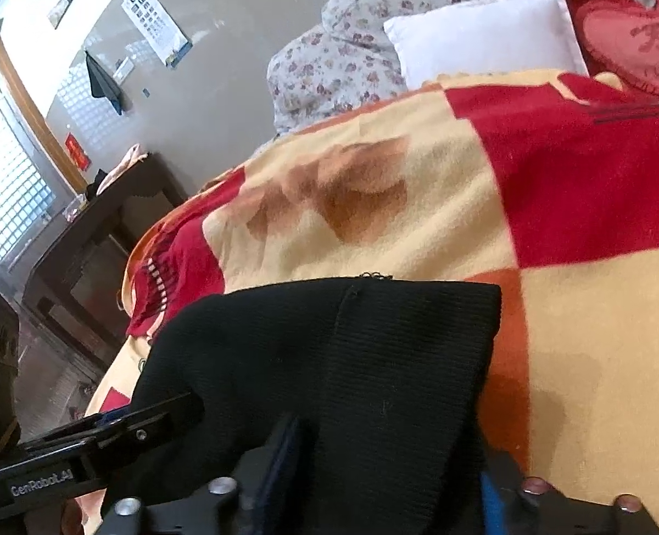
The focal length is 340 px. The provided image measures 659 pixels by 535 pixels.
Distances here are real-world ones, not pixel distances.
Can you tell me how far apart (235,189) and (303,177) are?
181 mm

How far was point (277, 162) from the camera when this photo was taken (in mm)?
397

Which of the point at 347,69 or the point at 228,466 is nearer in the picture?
the point at 228,466

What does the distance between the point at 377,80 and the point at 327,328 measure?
0.759m

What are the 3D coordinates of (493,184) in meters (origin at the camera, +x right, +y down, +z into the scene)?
(0.086, -0.048, 0.165)

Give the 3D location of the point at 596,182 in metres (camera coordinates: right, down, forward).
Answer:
(0.134, -0.053, 0.132)

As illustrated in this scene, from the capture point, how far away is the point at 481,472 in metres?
0.076

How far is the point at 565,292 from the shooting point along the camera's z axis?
133mm

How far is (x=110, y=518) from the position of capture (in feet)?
0.173

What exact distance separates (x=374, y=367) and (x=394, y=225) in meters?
0.120

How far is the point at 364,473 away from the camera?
0.086m

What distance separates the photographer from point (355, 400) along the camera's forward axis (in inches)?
3.99

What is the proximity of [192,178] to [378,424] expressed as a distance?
1.804m

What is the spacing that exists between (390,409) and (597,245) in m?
0.133

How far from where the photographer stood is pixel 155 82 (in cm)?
129.6

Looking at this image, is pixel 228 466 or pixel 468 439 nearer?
pixel 468 439

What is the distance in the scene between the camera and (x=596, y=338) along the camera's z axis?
11.1cm

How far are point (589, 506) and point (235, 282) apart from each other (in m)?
0.299

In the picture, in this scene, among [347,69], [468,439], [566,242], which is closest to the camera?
[468,439]

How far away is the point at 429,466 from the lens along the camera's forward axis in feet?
0.259

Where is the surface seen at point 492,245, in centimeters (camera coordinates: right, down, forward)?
(8.6, -1.5, 16.5)

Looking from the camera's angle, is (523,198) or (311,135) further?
(311,135)

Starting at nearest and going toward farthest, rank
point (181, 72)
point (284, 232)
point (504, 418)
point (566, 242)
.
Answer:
point (504, 418)
point (566, 242)
point (284, 232)
point (181, 72)
